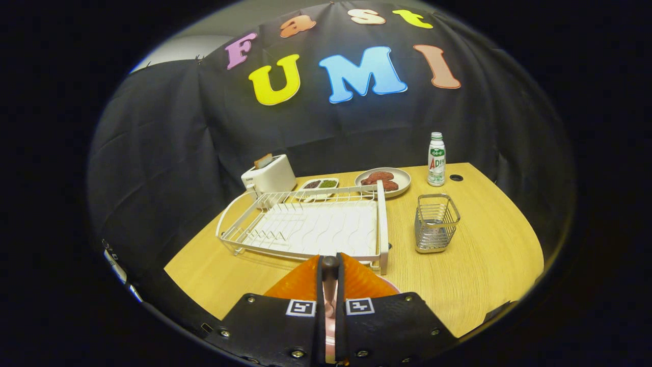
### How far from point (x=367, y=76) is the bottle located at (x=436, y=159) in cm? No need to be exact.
46

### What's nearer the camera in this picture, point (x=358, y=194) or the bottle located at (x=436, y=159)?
bottle located at (x=436, y=159)

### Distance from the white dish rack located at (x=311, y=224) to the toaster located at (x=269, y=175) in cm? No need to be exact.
25

